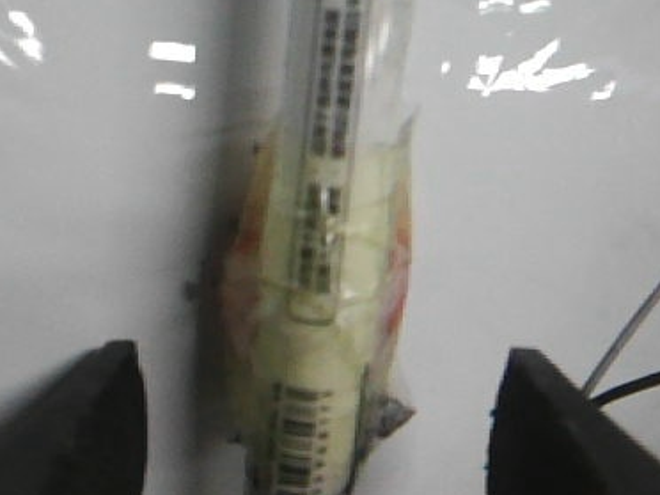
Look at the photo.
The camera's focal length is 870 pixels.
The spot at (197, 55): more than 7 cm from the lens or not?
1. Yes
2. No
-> 1
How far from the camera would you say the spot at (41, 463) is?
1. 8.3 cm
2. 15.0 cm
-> 1
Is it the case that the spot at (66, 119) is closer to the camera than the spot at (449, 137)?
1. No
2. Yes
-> 2
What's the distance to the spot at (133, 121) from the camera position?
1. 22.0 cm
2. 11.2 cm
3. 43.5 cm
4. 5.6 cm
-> 2
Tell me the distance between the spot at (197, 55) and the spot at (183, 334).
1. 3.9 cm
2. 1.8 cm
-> 1
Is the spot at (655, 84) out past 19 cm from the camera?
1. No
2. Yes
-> 1
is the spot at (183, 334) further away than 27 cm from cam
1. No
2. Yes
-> 1
